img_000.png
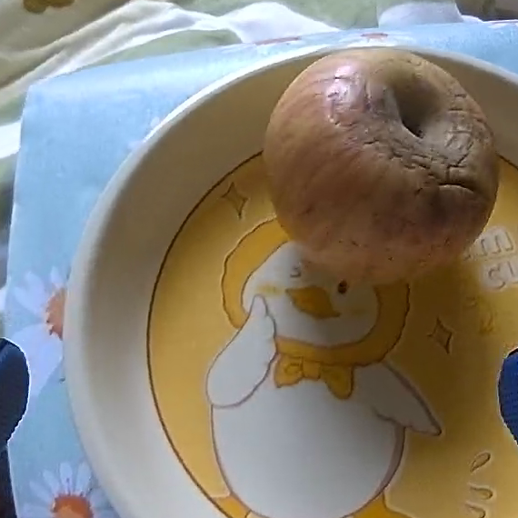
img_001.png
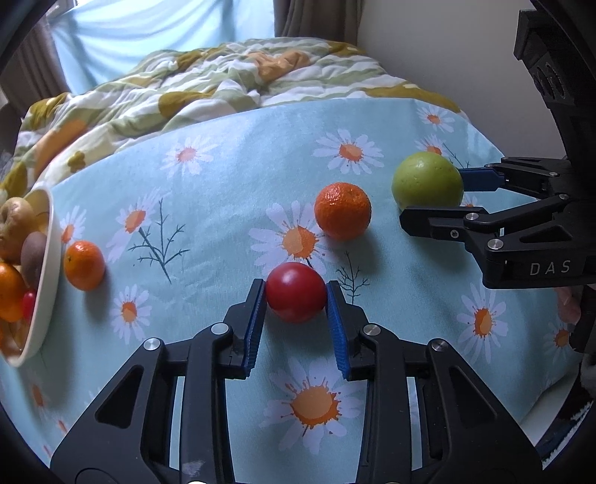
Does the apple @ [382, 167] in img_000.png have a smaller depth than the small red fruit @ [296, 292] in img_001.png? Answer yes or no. no
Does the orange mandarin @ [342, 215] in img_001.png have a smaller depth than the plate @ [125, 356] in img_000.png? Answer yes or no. yes
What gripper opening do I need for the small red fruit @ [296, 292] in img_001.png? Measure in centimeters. 3.0 cm
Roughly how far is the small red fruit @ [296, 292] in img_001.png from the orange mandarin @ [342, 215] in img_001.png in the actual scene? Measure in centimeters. 5.1 cm
